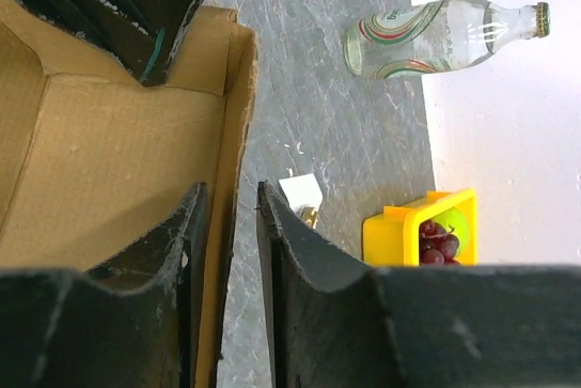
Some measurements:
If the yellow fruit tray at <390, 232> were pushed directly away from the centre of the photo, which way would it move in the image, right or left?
right
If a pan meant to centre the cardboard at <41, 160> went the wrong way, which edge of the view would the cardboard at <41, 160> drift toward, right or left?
left
